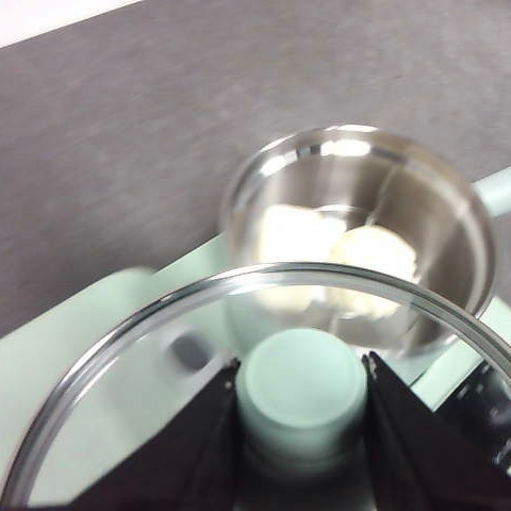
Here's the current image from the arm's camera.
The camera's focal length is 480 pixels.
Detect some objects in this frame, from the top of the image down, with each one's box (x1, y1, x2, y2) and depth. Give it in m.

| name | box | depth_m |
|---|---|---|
| white food piece | [256, 204, 346, 313] | 0.295 |
| white food piece | [329, 226, 417, 318] | 0.311 |

